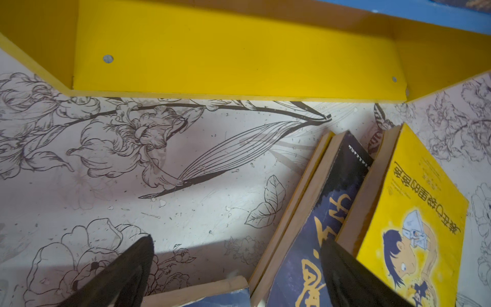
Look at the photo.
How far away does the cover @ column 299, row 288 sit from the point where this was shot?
around 155 mm
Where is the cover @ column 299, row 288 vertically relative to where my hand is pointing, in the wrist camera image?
down 86 mm
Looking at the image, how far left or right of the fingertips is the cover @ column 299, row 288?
right 59 mm
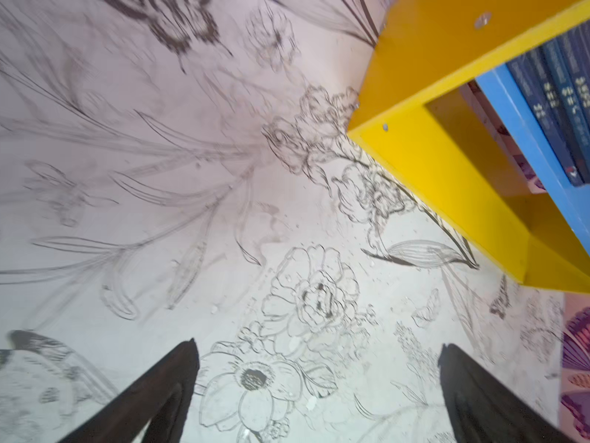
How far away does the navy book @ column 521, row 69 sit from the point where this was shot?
around 180 mm
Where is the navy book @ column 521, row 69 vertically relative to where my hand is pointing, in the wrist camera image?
up 96 mm
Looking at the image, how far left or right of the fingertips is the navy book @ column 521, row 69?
right 151 mm
